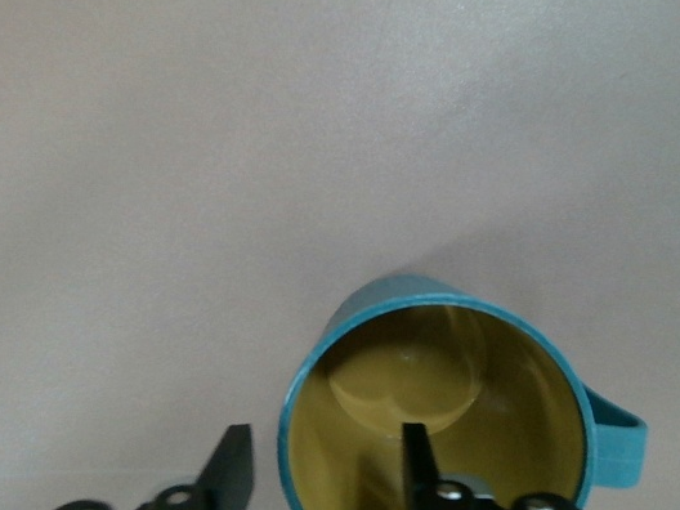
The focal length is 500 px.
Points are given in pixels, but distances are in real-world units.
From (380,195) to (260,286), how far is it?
6.8cm

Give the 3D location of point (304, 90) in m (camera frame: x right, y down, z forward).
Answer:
(-0.015, -0.072, 0.221)

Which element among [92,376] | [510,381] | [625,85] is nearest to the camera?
[510,381]

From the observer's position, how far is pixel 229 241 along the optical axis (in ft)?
0.744

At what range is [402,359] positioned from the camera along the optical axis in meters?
0.213

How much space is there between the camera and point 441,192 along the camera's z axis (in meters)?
0.219

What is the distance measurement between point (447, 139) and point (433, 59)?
0.035 meters

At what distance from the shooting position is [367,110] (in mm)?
220

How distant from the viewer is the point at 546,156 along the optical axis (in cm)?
21.5

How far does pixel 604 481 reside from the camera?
0.568ft

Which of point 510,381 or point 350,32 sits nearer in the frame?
point 510,381

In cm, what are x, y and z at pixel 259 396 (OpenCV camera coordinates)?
(-3.7, 6.5, 23.0)

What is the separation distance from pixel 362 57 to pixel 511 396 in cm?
15.4

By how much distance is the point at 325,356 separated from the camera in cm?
21.5

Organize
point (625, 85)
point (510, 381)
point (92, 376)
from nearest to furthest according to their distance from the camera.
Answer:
1. point (510, 381)
2. point (625, 85)
3. point (92, 376)

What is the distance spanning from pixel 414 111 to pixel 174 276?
0.130m

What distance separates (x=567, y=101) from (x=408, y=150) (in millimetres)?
72

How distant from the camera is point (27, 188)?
232 mm

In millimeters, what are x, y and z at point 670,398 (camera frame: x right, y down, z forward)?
(150, 65, 217)

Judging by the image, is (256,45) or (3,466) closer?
(256,45)

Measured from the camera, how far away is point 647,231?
0.701 feet

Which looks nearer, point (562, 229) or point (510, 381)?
point (510, 381)

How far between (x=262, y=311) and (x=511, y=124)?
13.8cm
